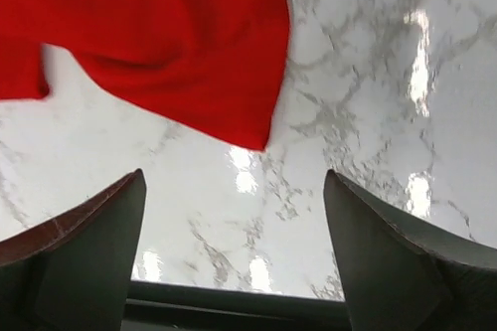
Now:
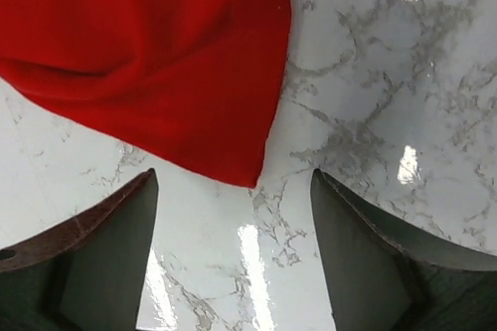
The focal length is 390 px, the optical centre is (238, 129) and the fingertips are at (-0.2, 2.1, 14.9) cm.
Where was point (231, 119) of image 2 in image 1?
[247, 99]
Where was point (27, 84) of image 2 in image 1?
[100, 75]
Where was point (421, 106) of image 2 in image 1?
[380, 90]
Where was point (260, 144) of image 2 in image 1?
[268, 119]
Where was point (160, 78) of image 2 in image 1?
[198, 68]
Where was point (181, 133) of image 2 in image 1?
[210, 110]
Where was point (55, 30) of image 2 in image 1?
[126, 35]
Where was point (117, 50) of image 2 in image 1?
[170, 48]
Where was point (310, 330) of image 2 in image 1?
[305, 276]
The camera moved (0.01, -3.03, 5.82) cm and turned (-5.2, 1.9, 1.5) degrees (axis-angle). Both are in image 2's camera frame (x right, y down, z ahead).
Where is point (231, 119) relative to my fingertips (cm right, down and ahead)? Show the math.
Same point in image 1: (247, 99)
Lens distortion: small
Corrected for the turn = (247, 99) rotated by (5.2, -1.9, -1.5) degrees = (233, 63)
Disparity in y = 63 - 119 = -56 px
Pixels from centre = 63 - 129 = -66 px
Depth = (focal length * move down - pixels from centre * move ahead) / disparity = (390 * (-3.03) - (-66) * 5.82) / (-56) = (-1181.7 - (-384.12)) / (-56) = -797.58 / (-56) = 14.2 cm
Right of the camera = (x - centre x) * depth / focal length = (231 - 238) * 14.2 / 390 = -0.3 cm
Down from the camera = (y - centre y) * depth / focal length = (119 - 129) * 14.2 / 390 = -0.4 cm
Offset = (right, down, depth) - fingertips = (-0.3, -0.4, 14.2) - (-0.2, 2.1, 14.9) = (-0.1, -2.5, -0.7) cm
Is that point where the fingertips would close? no
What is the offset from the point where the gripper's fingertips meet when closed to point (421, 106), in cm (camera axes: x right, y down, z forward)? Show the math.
Same point in image 1: (380, 90)
Lens distortion: small
Corrected for the turn = (380, 90) rotated by (5.2, -1.9, -1.5) degrees = (366, 51)
Disparity in x = 366 - 421 = -55 px
Pixels from centre = 366 - 238 = 128 px
Depth = (focal length * move right - pixels from centre * move ahead) / disparity = (390 * 0.01 - 128 * 5.82) / (-55) = (3.9 - 744.96) / (-55) = -741.06 / (-55) = 13.5 cm
Right of the camera = (x - centre x) * depth / focal length = (421 - 238) * 13.5 / 390 = 6.3 cm
Down from the camera = (y - centre y) * depth / focal length = (106 - 129) * 13.5 / 390 = -0.8 cm
Offset = (right, down, depth) - fingertips = (6.3, -0.8, 13.5) - (-0.2, 2.1, 14.9) = (6.5, -2.9, -1.4) cm
Is that point where the fingertips would close? no
